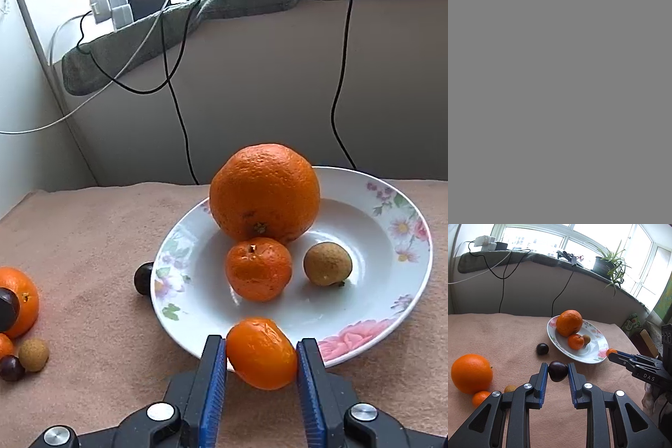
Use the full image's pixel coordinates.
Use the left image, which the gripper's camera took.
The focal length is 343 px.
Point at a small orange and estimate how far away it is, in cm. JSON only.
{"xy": [262, 353], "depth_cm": 11.3}
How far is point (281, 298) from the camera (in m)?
0.218
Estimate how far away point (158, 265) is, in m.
0.225
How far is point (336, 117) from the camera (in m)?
0.390
